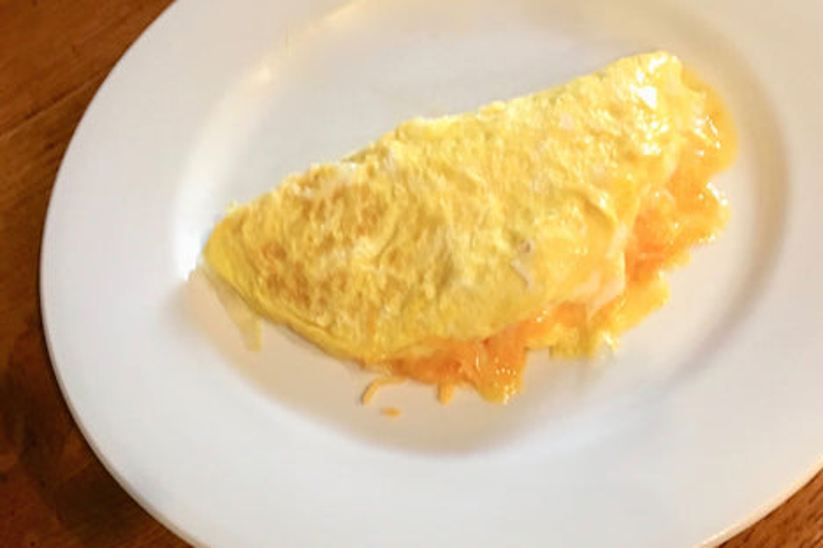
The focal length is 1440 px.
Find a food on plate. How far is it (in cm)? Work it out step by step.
Pixel: (489, 227)
Edge pixels: (247, 301), (732, 153)
Span in the image = √((732 − 247)² + (301 − 153)²) = 507 px
Physical span ≈ 15.1 cm
Depth = focal length × physical span / span in the image = 1440 × 15.1 / 507 = 42.9 cm
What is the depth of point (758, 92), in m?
0.441
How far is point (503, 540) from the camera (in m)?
0.369
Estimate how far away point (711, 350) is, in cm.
40.1
